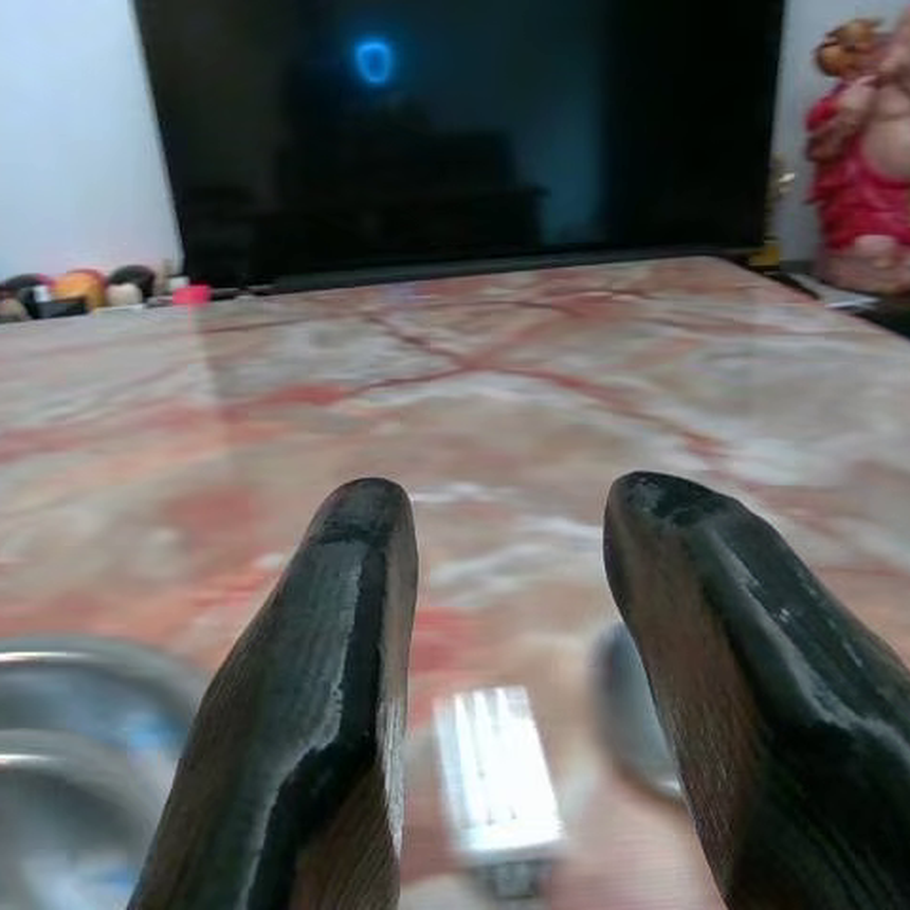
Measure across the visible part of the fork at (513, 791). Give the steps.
Actual span ≈ 2.7 cm
Edge pixels: (444, 805), (552, 784)
Span in the image = sqrt((552 - 444)^2 + (805 - 784)^2) = 110 px
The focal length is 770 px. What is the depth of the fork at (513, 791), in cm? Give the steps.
Distance from the camera = focal length * actual span / span in the image = 770 * 2.7 / 110 = 18.9 cm
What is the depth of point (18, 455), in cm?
43.0
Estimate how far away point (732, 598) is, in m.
0.067
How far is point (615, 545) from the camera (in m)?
0.103
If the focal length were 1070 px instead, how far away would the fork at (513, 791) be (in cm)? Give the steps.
Distance from the camera = focal length * actual span / span in the image = 1070 * 2.7 / 110 = 26.3 cm
